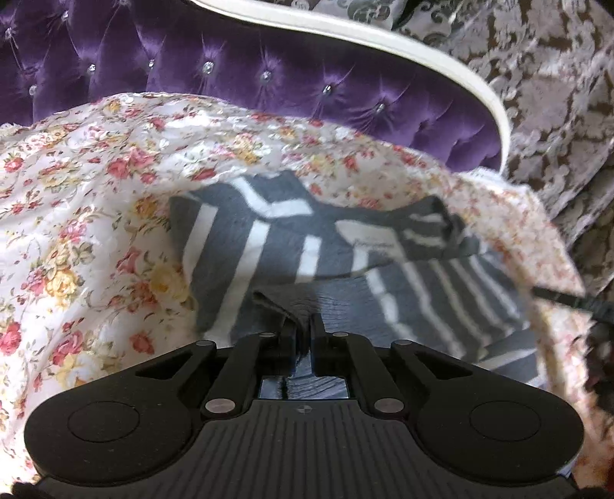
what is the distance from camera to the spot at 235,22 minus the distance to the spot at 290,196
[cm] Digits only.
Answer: 7.3
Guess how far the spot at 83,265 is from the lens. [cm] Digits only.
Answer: 15.1
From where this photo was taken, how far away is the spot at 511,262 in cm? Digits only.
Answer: 34.8
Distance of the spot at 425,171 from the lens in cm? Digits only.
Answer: 41.4
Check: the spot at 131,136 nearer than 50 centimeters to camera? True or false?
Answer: true
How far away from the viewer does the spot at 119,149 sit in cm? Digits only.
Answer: 21.9
